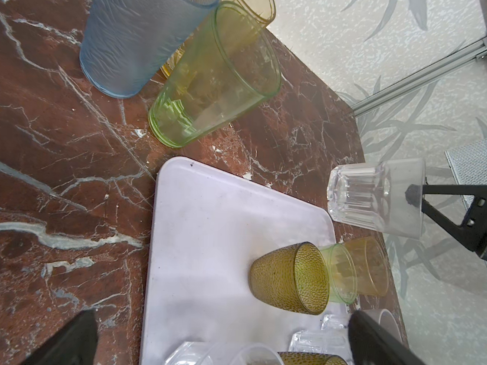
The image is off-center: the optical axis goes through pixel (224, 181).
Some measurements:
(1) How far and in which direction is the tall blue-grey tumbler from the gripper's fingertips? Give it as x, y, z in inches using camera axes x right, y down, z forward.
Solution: (-1.9, -6.6, 3.0)
